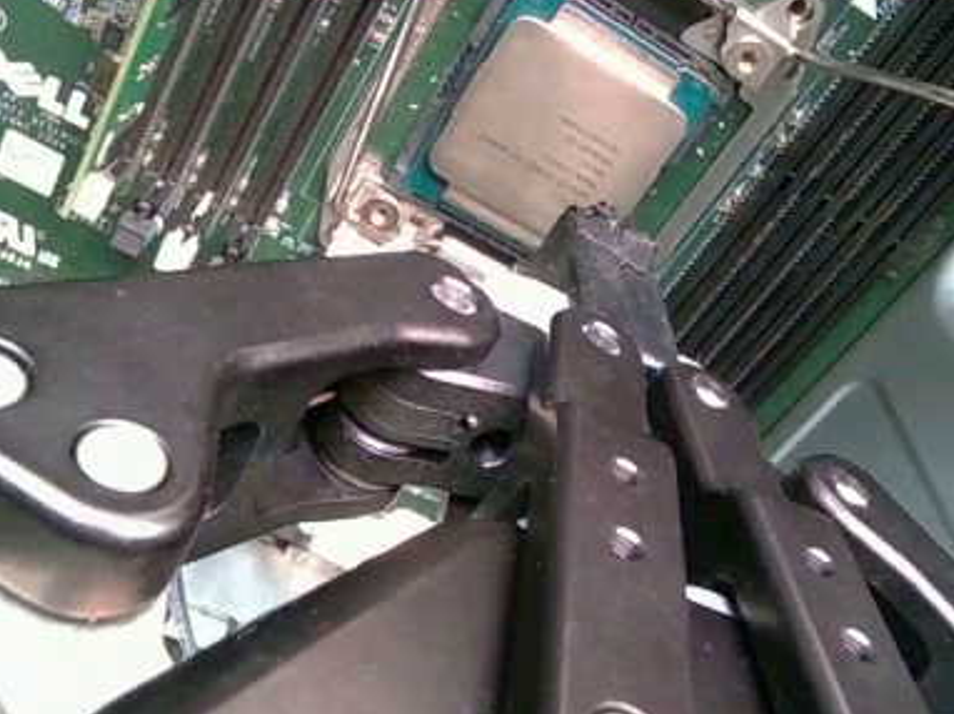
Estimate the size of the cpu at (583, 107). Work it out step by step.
Actual size ≈ 5.1 cm
Edge pixels: (510, 234), (633, 23)
Size in pixels = sqrt((633 - 510)^2 + (234 - 23)^2) = 244 px
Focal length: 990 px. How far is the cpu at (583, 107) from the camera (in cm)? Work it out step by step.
Depth = focal length * actual size / size in pixels = 990 * 5.1 / 244 = 20.7 cm
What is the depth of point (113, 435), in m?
0.071
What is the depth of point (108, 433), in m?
0.071
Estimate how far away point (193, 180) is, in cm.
21.5
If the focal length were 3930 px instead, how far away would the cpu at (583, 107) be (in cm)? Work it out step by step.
Depth = focal length * actual size / size in pixels = 3930 * 5.1 / 244 = 82.1 cm
